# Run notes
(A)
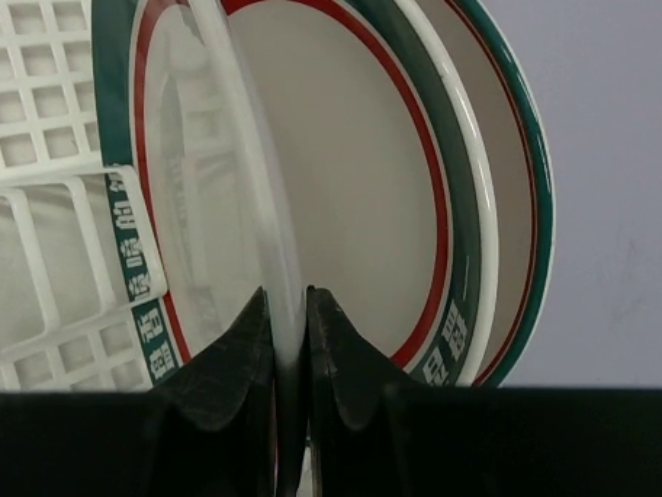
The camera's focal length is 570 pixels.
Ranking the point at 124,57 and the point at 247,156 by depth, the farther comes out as the point at 124,57.
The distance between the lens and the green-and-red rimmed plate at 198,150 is 20 centimeters.
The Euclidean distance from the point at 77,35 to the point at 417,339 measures 21 centimeters.
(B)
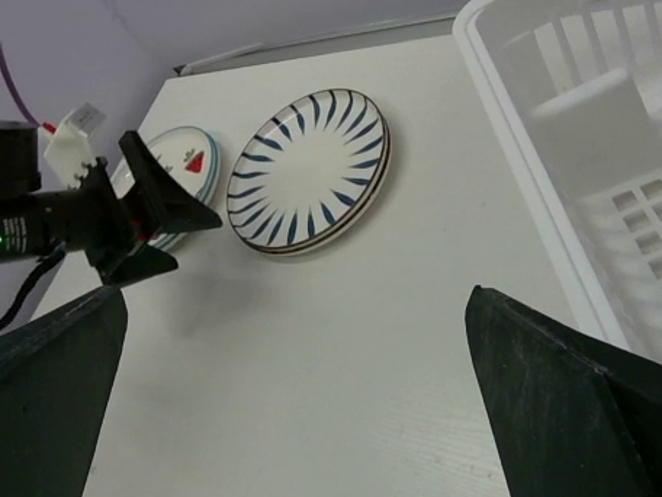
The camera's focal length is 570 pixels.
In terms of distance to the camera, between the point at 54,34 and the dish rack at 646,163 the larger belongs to the point at 54,34.
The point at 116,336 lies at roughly 14 centimeters from the camera.
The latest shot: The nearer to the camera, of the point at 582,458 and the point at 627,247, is the point at 582,458.
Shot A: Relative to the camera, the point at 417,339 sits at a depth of 19 centimeters.
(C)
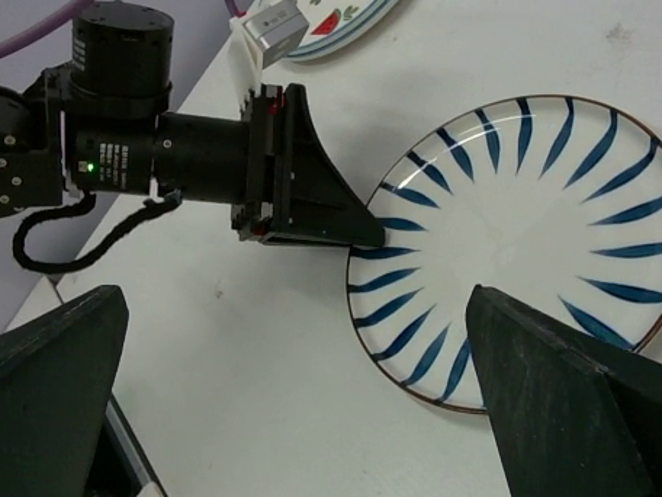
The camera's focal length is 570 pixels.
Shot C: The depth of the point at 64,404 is 11 centimeters.
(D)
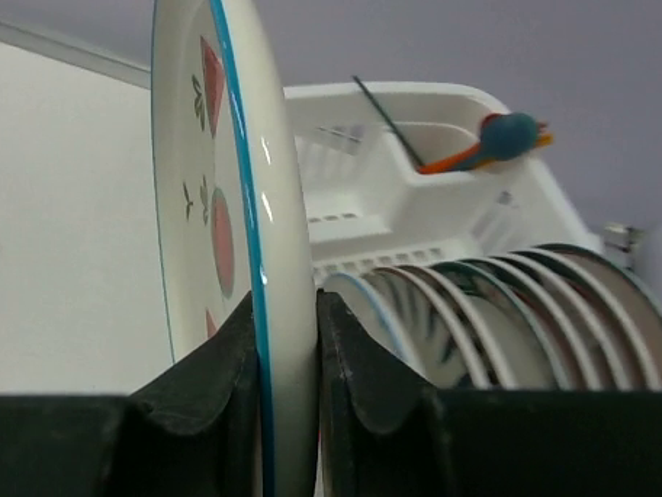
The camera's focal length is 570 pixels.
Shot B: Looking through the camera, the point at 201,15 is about 82 centimeters away.
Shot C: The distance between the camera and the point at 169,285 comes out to 54 centimeters.
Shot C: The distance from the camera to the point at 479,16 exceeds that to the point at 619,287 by 15 centimeters.
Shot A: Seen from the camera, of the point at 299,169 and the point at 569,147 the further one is the point at 569,147.
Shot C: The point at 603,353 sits 10 centimeters from the camera.
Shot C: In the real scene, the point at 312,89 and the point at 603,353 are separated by 48 centimeters, point to point.
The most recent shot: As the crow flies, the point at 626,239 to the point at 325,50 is 44 centimeters.
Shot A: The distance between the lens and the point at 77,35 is 26 centimeters.
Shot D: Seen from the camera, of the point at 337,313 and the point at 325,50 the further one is the point at 325,50.
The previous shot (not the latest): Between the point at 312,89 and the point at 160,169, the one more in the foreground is the point at 160,169.
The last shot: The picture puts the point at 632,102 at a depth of 58 centimeters.
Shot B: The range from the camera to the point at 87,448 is 12 centimeters.
